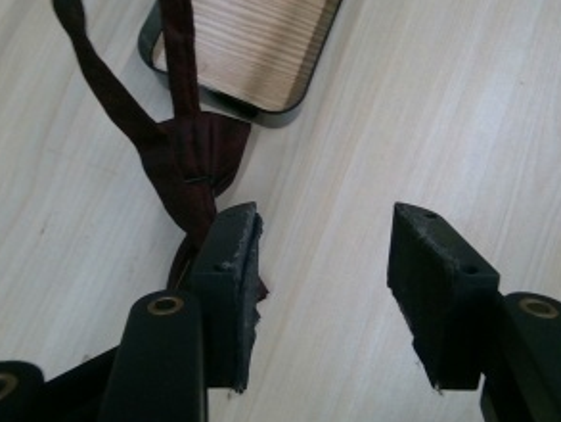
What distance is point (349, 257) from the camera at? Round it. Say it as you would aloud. Twenty-five centimetres
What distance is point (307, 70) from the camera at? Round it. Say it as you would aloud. Twenty-five centimetres
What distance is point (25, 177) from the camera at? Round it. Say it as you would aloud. Twenty-five centimetres
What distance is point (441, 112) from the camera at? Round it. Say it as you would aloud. Twenty-six centimetres
